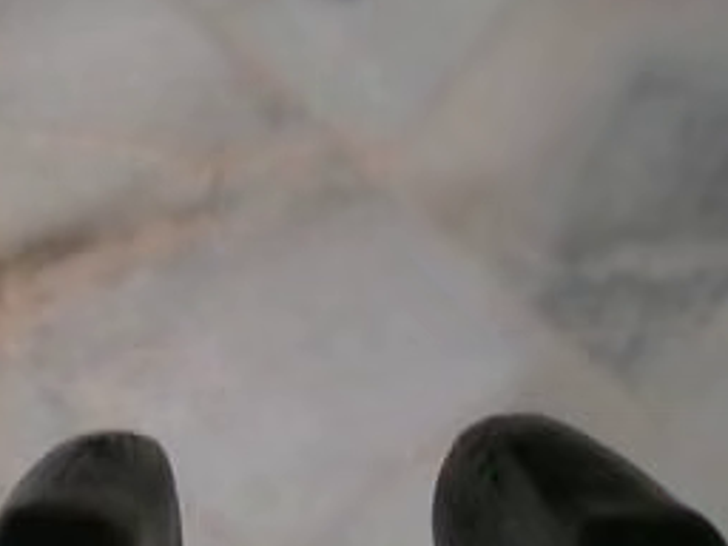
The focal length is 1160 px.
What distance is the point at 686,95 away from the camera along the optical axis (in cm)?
83.0

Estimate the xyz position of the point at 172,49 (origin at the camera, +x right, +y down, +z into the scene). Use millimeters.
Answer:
(-133, -151, 792)

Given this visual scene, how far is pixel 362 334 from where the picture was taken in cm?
71.8

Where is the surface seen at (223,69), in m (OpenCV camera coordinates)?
(-0.097, -0.136, 0.789)

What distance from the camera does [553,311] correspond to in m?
0.74

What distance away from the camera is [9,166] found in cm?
75.3

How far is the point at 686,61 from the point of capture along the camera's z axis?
0.84m

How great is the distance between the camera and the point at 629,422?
71.7cm

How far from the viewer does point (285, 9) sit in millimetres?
812

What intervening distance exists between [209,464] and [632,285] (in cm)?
29.5

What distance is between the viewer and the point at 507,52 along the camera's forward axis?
0.82 m

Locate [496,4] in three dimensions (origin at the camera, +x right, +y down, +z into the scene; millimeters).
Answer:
(88, -184, 834)

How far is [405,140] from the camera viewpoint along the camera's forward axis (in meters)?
0.78

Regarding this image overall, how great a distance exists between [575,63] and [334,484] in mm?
344
